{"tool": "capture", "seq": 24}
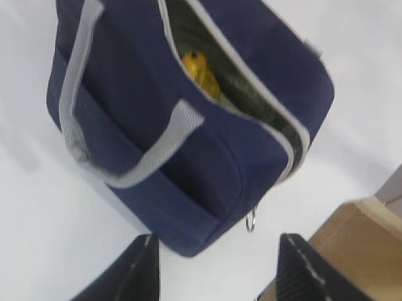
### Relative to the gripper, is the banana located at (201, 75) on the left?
Yes

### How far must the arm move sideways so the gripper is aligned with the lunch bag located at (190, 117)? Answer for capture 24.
17 millimeters left

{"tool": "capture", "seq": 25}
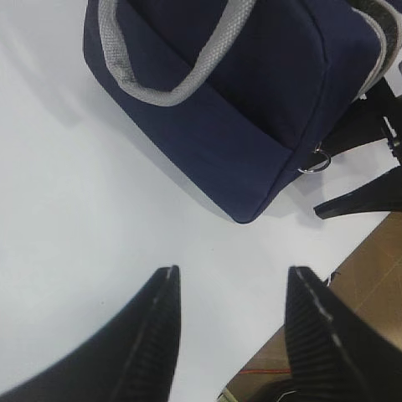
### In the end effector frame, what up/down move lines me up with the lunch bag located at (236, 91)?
39 millimeters up

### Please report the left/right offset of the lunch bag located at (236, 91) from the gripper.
2 millimeters right

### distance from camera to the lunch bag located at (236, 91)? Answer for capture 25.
261 millimeters

